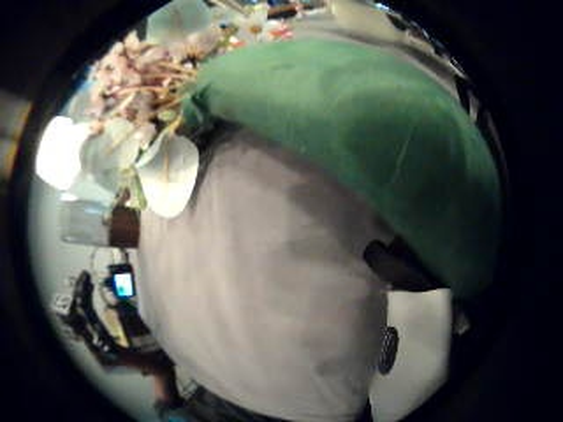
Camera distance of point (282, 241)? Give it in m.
0.06 m
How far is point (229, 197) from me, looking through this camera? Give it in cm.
8 cm
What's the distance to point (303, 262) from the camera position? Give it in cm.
6 cm
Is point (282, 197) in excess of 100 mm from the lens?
no
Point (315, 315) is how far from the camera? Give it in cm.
5 cm
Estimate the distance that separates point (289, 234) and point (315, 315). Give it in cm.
4 cm
